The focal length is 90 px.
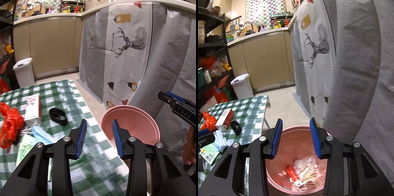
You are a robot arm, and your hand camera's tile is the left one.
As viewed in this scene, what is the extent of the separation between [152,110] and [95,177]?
36.0 cm

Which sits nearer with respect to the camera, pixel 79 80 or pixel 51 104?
pixel 51 104

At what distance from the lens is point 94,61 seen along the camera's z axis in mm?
743

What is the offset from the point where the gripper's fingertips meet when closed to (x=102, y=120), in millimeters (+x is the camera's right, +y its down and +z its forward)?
(15, 48, 212)

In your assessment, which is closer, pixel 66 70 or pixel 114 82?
pixel 114 82

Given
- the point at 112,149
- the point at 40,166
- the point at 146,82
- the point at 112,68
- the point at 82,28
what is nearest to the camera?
the point at 40,166

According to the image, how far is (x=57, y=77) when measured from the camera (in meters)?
1.132

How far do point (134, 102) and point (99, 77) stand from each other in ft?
1.314

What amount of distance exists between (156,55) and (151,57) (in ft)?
0.162

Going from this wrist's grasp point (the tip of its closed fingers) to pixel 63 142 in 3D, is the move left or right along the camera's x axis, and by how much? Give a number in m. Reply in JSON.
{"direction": "left", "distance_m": 0.033}

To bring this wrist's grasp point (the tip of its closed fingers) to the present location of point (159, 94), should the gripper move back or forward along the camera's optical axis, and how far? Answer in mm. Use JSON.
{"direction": "forward", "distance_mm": 49}

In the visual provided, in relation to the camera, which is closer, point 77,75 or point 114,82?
point 114,82

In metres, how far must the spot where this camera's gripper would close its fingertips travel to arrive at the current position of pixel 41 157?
0.093

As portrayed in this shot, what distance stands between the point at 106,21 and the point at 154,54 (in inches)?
16.19

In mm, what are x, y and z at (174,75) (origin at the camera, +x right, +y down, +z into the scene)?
(301, -91, 264)

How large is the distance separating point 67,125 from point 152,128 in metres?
0.348

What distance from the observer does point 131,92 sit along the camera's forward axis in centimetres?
50.9

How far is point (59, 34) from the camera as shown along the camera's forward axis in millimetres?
818

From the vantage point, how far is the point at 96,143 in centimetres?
22.7

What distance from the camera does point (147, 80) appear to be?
349 millimetres

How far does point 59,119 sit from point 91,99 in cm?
61.3

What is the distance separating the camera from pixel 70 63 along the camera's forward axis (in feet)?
3.764

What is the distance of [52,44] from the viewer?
0.852m

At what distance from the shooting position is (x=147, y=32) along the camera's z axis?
299 mm

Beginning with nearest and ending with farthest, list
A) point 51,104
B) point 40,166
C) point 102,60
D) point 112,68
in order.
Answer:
point 40,166
point 51,104
point 112,68
point 102,60

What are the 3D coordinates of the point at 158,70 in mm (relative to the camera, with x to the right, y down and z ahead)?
(232, -108, 294)

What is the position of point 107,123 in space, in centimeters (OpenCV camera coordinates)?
(4.0, 11.2, 39.4)
